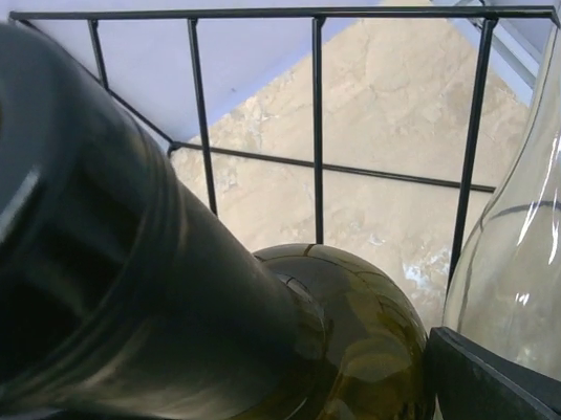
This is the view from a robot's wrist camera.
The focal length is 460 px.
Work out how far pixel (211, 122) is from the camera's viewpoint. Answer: 50.3 centimeters
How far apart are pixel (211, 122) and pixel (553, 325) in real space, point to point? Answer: 39.2 centimeters
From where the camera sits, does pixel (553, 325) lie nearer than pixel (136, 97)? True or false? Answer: true
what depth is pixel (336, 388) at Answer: 9.7 centimeters
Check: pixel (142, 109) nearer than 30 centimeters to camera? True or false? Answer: false
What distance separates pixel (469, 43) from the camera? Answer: 40.5 centimeters
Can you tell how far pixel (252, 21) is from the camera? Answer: 43.0 centimeters
